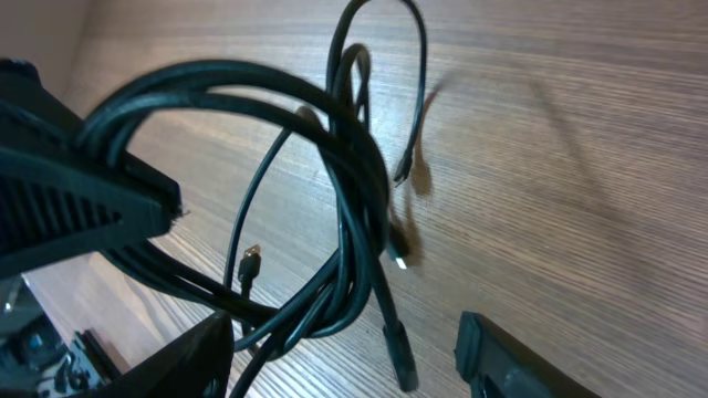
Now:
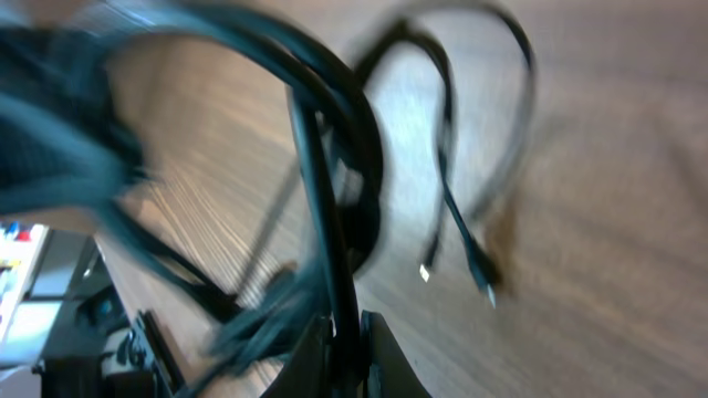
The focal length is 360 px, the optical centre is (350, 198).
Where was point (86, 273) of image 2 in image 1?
[8, 307]
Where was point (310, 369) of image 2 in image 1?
on the gripper
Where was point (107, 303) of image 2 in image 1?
[37, 337]
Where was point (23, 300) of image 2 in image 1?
out of view
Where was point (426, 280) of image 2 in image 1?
hidden
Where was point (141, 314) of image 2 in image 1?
[79, 335]
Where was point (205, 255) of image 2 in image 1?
hidden
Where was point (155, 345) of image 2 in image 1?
[99, 363]
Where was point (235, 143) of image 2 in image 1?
[165, 142]
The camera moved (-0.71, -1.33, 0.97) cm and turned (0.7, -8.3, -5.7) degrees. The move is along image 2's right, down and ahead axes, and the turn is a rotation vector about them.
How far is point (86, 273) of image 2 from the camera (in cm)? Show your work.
Same point in image 1: (8, 307)
Lens distortion: small
Without the rotation = (8, 307) rotated by (-0.7, 8.3, 5.7) degrees = (87, 271)
Shift in y = 271 - 273 = -2 px, too small to triangulate
Estimated depth: about 223.5 cm
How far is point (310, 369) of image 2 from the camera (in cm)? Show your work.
Same point in image 1: it moves with the camera, so can't triangulate
Estimated depth: about 6.3 cm
